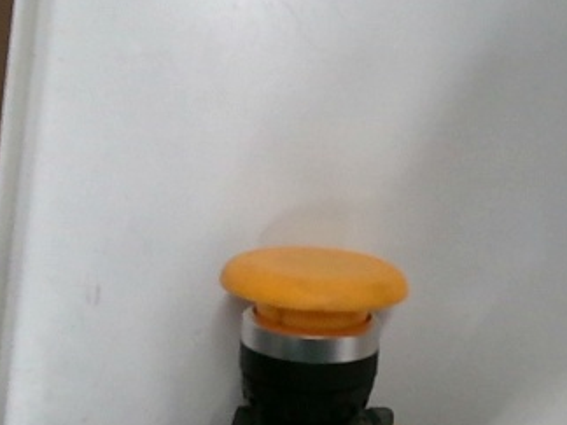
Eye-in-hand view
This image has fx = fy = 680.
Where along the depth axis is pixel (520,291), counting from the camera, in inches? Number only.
6.3

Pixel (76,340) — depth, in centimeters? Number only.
16.4

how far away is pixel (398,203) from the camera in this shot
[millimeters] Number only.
159

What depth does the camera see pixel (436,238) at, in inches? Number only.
6.3

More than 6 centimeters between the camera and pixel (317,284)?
yes

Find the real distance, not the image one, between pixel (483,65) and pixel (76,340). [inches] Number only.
4.6

